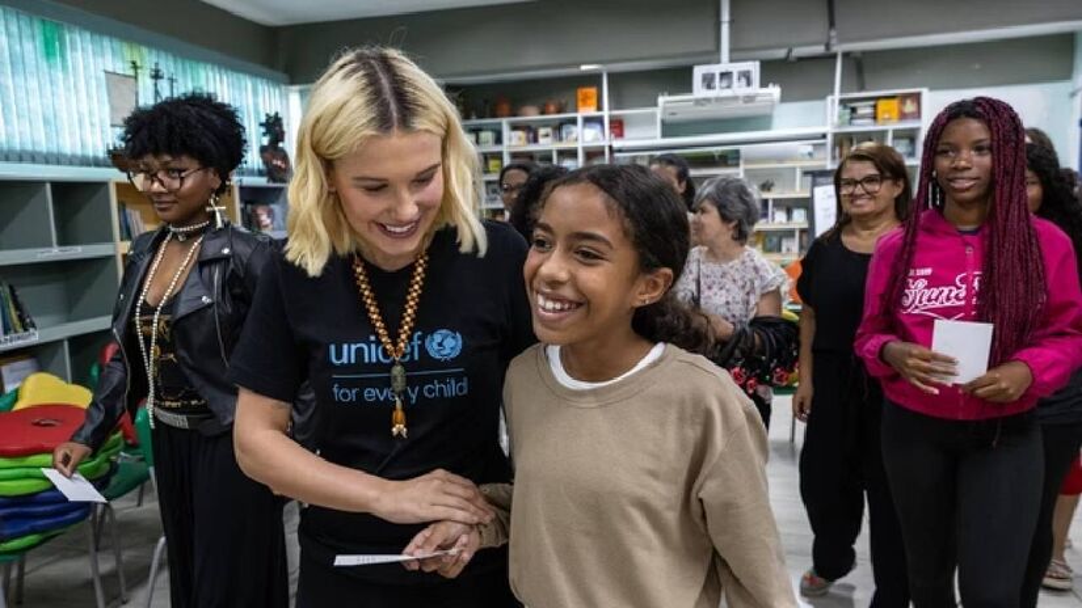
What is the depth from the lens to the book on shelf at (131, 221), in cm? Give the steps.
Edges: (124, 202), (124, 241)
Actual span across the line of sight ≈ 26.3 cm
Span in the image = 241 - 202 = 39 px
Focal length ≈ 710 px
Depth = focal length * actual span / span in the image = 710 * 26.3 / 39 = 478.8 cm
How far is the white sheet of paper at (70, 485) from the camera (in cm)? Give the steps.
Edges: (42, 469), (106, 502)
Actual span across the line of sight ≈ 20.6 cm
Span in the image = sqrt((106 - 42)^2 + (502 - 469)^2) = 72 px
Depth = focal length * actual span / span in the image = 710 * 20.6 / 72 = 203.1 cm
